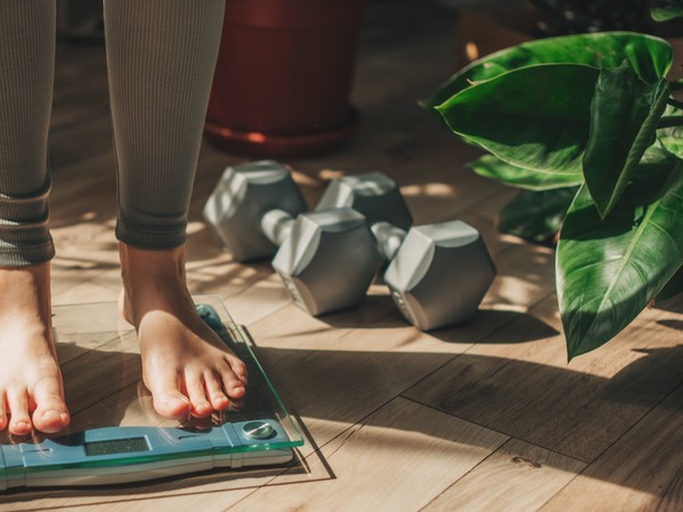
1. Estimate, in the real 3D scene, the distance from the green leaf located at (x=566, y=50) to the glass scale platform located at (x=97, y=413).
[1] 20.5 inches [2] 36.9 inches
1
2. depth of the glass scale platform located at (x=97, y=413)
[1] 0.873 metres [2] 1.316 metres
2
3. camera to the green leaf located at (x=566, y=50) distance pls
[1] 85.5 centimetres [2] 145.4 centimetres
2
